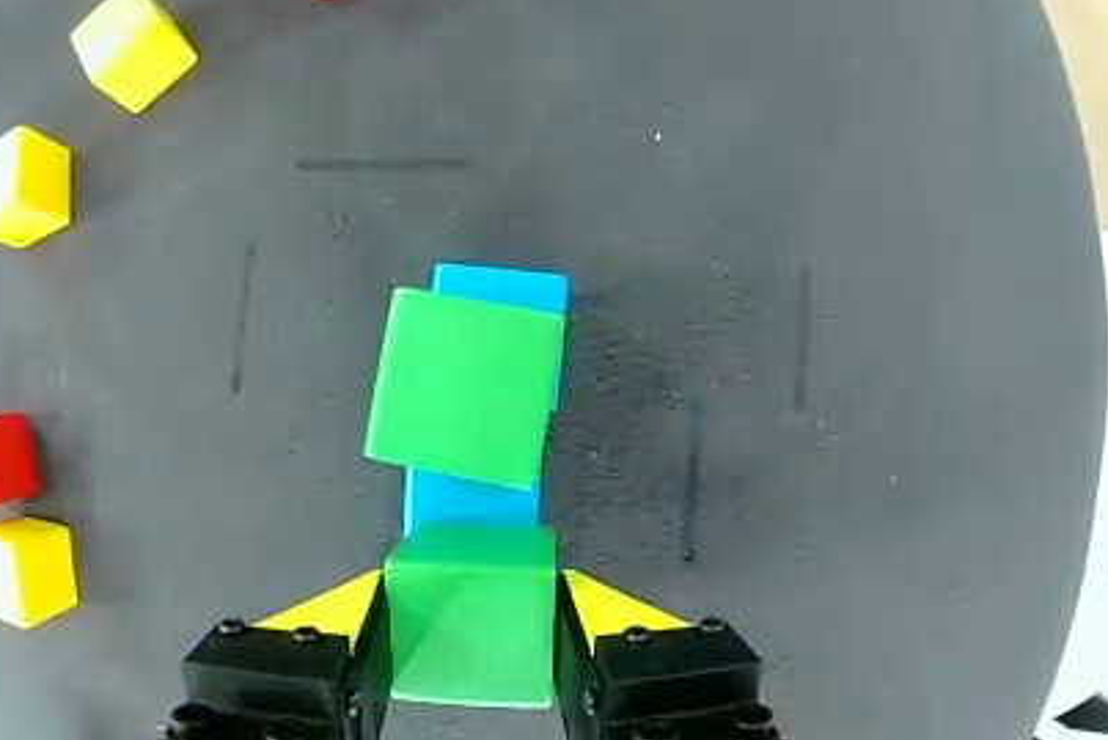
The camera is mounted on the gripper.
Suppose each object is pasted where the other one was. Is the yellow cube located at (130, 45) now to the right or left of the green cube located at (466, 367)?
a) right b) left
Answer: a
If something were placed exactly halfway between the green cube located at (466, 367) and the yellow cube located at (130, 45), would it appear to the left of the green cube located at (466, 367)?
a) yes b) no
Answer: a
